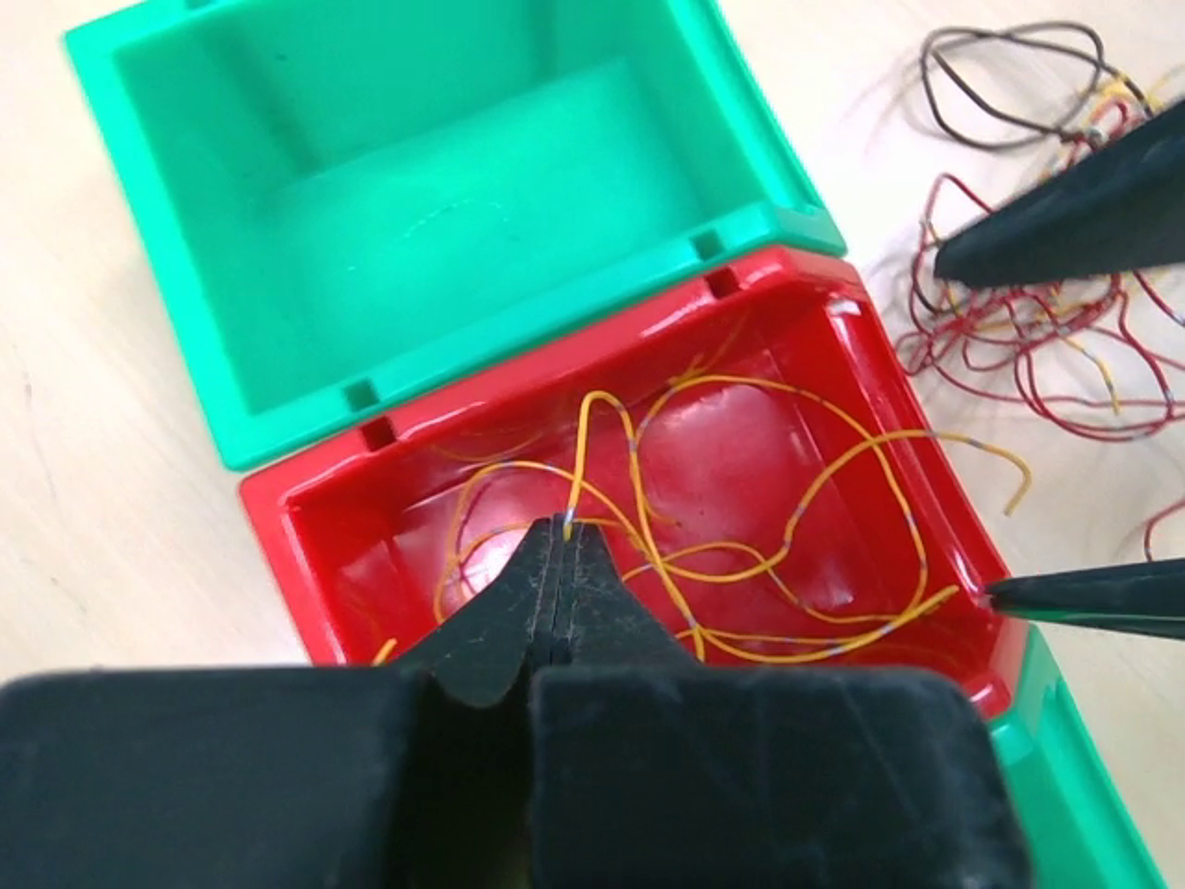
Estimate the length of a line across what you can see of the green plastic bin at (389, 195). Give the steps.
True size ≈ 17.4 cm
Edge pixels: (149, 252), (732, 40)
Size in the image = √((732 − 149)² + (252 − 40)²) = 620 px
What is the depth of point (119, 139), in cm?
17.6
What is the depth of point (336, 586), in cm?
17.3
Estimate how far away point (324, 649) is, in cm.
16.1
